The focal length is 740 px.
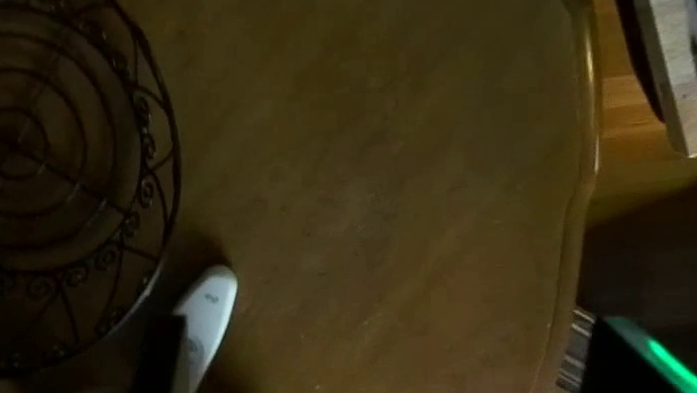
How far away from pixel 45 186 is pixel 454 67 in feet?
1.070

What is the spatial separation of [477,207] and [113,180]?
0.284 m

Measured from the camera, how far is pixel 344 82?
56.7 cm

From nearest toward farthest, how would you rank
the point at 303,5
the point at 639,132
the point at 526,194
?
1. the point at 303,5
2. the point at 526,194
3. the point at 639,132

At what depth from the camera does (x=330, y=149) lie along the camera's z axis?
0.576m

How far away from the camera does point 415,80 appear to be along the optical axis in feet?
1.868

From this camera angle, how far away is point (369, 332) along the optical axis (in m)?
0.609

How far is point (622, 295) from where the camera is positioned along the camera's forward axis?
1436 mm

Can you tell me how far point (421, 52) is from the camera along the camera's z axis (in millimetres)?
565

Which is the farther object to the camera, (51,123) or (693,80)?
(693,80)

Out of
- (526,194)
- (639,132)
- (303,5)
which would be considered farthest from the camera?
(639,132)

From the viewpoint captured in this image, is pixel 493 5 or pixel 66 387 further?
pixel 66 387

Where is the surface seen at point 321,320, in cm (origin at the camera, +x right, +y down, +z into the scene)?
(-2.3, 10.2, 60.4)

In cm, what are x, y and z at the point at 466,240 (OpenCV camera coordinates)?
(9.0, 3.6, 59.6)

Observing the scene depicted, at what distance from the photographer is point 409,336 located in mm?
610

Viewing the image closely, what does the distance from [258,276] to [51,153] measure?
191 mm

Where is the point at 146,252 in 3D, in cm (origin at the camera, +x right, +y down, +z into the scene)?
(-16.2, 4.4, 57.7)

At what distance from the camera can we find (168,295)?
1.951 feet

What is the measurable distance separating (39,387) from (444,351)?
35.0 centimetres

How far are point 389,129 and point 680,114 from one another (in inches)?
8.64

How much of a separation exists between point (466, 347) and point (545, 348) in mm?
62

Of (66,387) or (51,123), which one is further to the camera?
(66,387)

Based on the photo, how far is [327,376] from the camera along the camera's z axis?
615 millimetres
